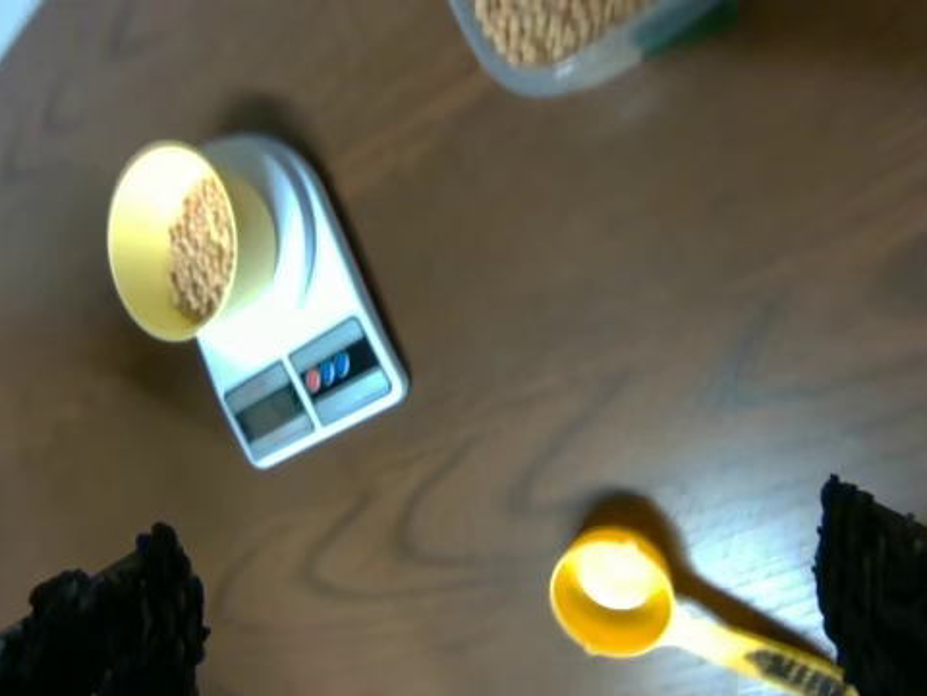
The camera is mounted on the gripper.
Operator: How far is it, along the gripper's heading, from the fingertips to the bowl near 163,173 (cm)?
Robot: 33.8 cm
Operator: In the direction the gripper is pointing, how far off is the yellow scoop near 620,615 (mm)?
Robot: 181 mm
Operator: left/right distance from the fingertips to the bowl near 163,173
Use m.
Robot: Left by 0.210 m
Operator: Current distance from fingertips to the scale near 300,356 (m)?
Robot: 0.359 m
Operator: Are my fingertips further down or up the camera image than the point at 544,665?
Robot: Up
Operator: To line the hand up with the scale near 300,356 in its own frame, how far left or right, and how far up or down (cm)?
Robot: Left by 12.9 cm; down by 11.4 cm
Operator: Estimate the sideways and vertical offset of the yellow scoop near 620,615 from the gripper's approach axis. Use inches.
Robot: Right by 2.9 in; down by 8.2 in
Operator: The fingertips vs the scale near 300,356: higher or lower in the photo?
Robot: Lower
